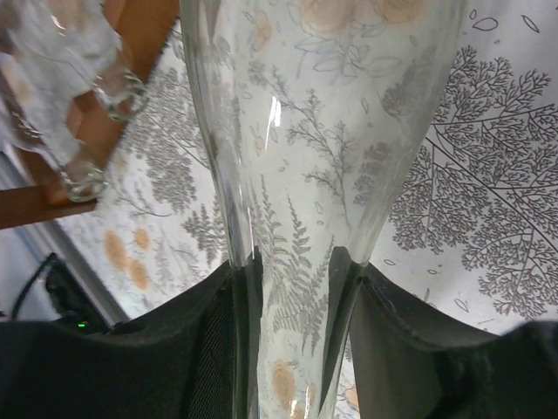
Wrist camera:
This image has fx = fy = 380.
Which is nearest the camera out of the spot at pixel (453, 75) and the spot at pixel (142, 202)?
The spot at pixel (453, 75) is closest.

Which is nearest the camera out of the spot at pixel (388, 328) and the spot at pixel (457, 97)?
The spot at pixel (388, 328) is closest.

Which is nearest the camera out of the spot at pixel (166, 114) and the spot at pixel (495, 271)?
The spot at pixel (495, 271) is closest.

Looking at this photo, what's the depth of the spot at pixel (492, 93)?
It's about 143 mm away.

Measure the spot at pixel (166, 114) to the spot at pixel (457, 97), straight line.
Approximately 200 mm.

